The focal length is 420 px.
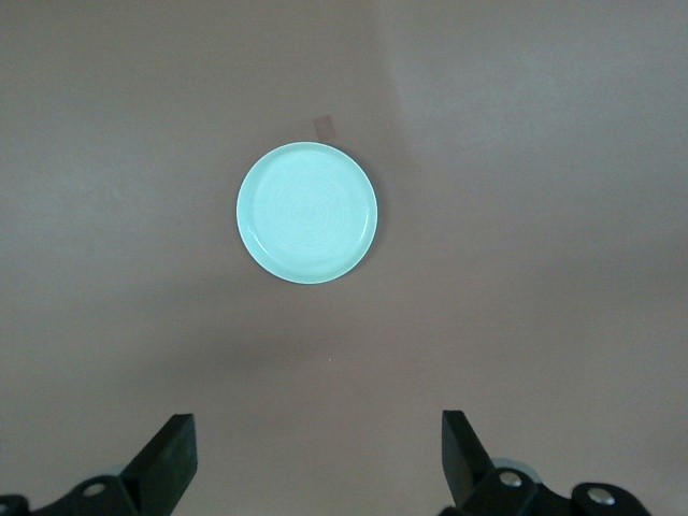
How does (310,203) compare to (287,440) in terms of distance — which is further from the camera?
(287,440)

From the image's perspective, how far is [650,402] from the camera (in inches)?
23.23

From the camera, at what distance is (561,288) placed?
564 millimetres

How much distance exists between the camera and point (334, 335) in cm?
58.8

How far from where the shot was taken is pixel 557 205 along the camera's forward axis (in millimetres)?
544

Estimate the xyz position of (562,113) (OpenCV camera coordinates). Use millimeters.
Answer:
(272, -189, 523)

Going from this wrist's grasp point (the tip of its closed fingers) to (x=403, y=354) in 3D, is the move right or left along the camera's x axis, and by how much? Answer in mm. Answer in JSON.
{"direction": "right", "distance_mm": 90}

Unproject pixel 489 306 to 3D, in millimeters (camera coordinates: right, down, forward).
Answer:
(196, 61, 572)

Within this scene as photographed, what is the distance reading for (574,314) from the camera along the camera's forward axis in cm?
57.0

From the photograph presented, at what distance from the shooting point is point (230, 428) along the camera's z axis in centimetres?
61.9

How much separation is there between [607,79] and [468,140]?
0.605ft

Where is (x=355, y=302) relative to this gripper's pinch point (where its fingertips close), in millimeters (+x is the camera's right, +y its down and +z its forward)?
(21, -7, 414)

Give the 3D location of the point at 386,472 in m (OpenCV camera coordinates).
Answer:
(0.059, 0.316, 0.624)

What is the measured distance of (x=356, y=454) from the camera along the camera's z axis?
0.62m

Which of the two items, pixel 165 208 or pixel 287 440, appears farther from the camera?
pixel 287 440

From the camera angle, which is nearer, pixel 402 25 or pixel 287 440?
pixel 402 25

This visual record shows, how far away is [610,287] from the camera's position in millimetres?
562

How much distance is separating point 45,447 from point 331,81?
68.8 centimetres

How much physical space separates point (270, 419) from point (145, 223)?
0.33m

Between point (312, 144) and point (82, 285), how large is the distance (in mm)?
382

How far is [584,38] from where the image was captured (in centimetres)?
50.6

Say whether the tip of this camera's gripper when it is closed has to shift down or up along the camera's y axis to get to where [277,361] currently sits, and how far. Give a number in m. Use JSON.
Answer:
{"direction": "down", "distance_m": 0.080}

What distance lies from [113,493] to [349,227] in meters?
0.47

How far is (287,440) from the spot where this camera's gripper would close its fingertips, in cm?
50.4

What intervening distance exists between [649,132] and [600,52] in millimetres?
119
